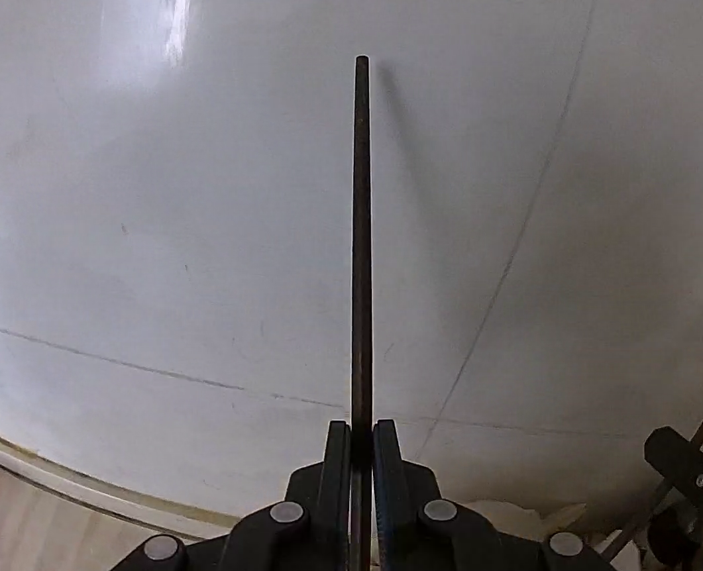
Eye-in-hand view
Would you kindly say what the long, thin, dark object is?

It is a dark, slender rod that looks like a stick.

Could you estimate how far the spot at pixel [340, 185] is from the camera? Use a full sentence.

The spot at pixel [340, 185] appears at a camera distance of 0.171 m.

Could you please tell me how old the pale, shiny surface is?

I'm sorry, but I can't tell its age from the photo.

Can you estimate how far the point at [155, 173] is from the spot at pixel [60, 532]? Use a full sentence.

The point at [155, 173] lies at a distance from the spot at pixel [60, 532] of about 0.383 m.

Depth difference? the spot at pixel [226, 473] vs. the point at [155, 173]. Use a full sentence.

The front-to-back separation from the point at [155, 173] back to the spot at pixel [226, 473] is 0.113 m.

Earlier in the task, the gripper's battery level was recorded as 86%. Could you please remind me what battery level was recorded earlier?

86%

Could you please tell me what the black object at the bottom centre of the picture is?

A robot gripper's jaws

